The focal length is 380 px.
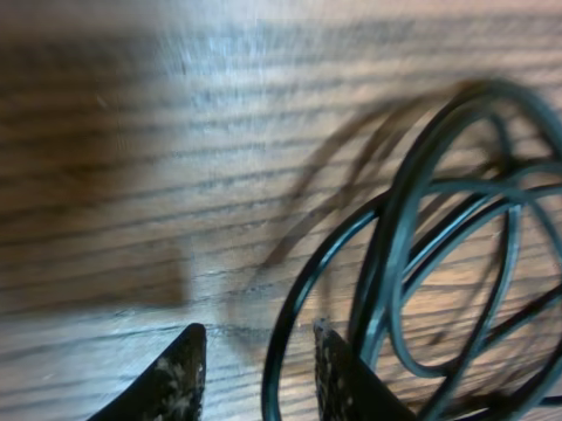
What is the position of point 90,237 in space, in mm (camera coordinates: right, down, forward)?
(-46, 7, 89)

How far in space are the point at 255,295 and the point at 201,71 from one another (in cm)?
6.3

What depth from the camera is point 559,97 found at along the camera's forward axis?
0.449ft

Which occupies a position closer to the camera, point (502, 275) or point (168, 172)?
point (168, 172)

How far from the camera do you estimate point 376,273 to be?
114 mm

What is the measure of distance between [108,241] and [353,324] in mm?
78

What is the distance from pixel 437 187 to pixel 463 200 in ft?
0.057

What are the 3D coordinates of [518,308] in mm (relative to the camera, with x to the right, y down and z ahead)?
(103, 43, 168)

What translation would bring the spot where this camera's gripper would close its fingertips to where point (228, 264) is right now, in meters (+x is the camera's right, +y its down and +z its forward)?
(-0.010, -0.019, 0.011)

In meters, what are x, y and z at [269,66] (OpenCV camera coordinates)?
(-0.003, -0.036, 0.093)

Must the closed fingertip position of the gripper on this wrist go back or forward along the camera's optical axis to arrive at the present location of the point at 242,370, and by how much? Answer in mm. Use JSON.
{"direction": "forward", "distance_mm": 24}

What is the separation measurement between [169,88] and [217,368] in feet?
0.270

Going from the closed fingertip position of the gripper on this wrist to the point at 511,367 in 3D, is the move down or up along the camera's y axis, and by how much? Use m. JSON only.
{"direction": "down", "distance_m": 0.040}

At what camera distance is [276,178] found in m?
0.104

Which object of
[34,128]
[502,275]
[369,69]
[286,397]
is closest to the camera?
[34,128]

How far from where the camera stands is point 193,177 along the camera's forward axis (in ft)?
0.310

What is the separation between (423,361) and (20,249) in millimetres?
145

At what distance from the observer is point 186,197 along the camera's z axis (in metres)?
0.095

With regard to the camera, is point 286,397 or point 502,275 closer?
point 286,397

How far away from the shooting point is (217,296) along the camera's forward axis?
0.353 feet

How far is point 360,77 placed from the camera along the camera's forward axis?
0.104 metres

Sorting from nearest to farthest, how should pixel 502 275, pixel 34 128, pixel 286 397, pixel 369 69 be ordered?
1. pixel 34 128
2. pixel 369 69
3. pixel 286 397
4. pixel 502 275

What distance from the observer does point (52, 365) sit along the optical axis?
0.095m

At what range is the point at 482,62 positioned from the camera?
119 millimetres

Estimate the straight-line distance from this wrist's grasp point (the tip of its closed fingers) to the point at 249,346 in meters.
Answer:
0.025

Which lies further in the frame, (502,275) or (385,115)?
(502,275)

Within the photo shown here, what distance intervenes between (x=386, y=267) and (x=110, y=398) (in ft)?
0.285
